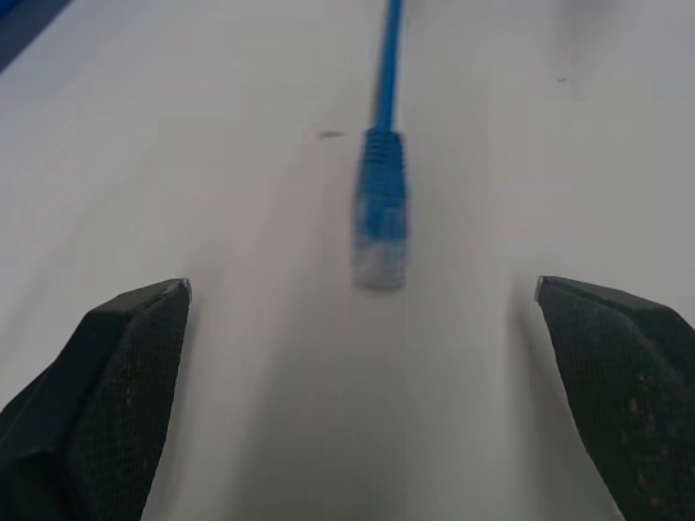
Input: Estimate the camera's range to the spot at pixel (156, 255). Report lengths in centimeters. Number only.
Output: 12.4
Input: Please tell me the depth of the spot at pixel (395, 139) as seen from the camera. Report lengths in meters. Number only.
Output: 0.133
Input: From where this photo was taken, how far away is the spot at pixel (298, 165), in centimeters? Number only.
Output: 13.4
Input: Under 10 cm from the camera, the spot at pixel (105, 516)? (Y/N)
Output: Y
